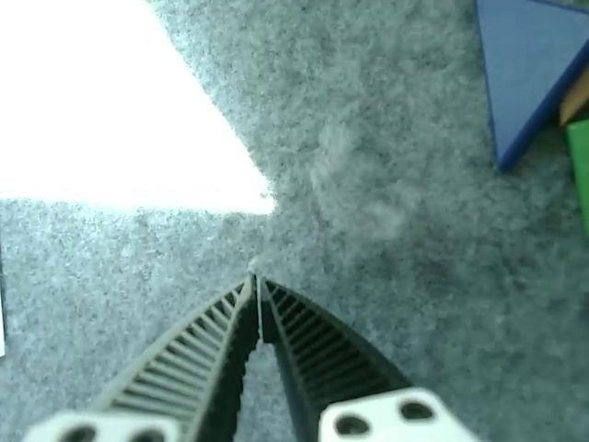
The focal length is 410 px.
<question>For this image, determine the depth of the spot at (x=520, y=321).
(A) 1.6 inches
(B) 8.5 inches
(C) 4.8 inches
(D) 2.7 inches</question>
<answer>C</answer>
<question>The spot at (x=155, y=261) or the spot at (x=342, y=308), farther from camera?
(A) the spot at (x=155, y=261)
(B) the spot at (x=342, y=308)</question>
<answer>A</answer>
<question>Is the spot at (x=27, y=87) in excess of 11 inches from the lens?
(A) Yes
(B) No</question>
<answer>B</answer>
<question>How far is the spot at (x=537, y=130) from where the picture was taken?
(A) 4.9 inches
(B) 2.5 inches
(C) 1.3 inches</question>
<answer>A</answer>
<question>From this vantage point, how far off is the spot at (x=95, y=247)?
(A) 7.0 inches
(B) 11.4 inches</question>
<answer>A</answer>
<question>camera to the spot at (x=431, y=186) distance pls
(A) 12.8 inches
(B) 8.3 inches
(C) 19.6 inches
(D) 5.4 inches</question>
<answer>D</answer>
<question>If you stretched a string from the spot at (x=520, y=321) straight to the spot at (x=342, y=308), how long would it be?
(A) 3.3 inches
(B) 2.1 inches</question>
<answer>B</answer>
